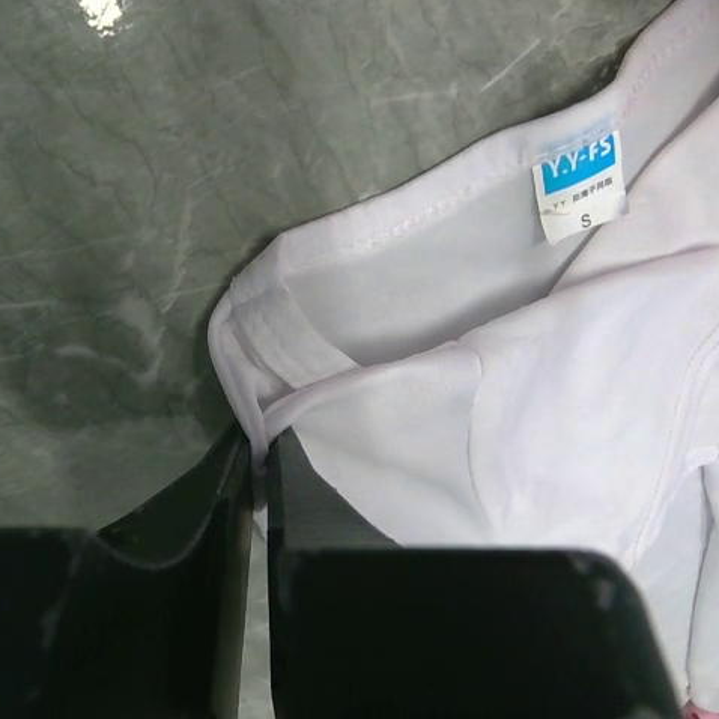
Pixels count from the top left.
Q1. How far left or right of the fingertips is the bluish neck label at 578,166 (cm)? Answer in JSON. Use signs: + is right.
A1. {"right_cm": 8.7}

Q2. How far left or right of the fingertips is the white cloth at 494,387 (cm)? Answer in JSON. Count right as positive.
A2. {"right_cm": 7.3}

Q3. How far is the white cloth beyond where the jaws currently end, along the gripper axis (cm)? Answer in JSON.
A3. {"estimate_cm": 3.6}

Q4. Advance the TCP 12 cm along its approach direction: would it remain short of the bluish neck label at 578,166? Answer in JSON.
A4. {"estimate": false}

